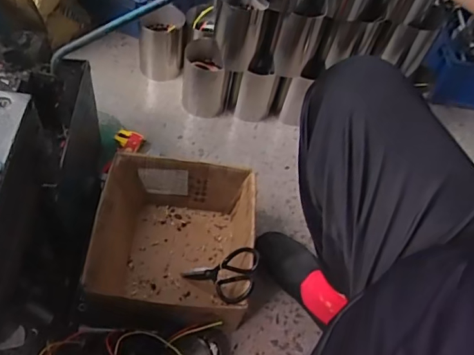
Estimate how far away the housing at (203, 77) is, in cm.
112.3
